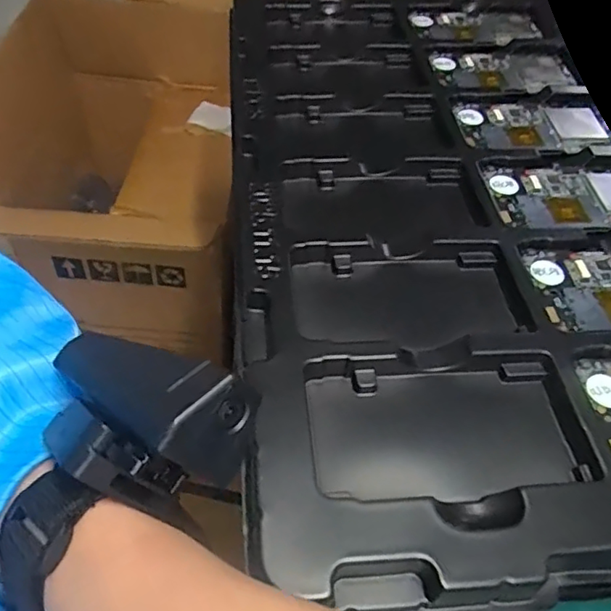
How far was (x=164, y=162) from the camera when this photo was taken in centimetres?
90.7

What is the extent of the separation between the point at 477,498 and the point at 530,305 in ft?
0.382

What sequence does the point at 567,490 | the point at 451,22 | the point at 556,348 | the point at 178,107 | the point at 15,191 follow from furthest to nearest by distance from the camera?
the point at 178,107 > the point at 15,191 > the point at 451,22 > the point at 556,348 > the point at 567,490

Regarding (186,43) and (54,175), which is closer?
(54,175)

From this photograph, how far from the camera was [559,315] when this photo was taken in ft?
1.076

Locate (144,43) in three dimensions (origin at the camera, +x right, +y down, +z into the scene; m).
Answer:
(-0.333, -0.543, 1.168)

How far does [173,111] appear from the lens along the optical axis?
103.2 cm

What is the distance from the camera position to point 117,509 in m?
0.162

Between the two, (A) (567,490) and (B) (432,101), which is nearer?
(A) (567,490)

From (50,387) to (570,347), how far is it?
0.257 m

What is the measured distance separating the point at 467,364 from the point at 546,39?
39.8 centimetres

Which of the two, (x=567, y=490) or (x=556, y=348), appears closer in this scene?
(x=567, y=490)

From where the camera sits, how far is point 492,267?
0.359 metres

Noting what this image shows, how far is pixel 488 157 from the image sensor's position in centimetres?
41.4

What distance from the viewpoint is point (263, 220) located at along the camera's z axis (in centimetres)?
35.5

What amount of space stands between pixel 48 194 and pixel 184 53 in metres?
0.464

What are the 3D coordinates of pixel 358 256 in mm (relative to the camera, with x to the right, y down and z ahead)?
(33, -30, 350)

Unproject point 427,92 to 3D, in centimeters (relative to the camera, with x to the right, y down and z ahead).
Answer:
(10.0, -17.4, 46.0)

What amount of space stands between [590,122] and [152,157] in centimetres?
68.9

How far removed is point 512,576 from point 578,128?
1.196 ft

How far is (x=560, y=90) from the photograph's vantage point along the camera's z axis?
48.9 cm

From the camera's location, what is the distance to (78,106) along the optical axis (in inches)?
38.93

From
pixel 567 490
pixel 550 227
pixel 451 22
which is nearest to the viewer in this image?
pixel 567 490
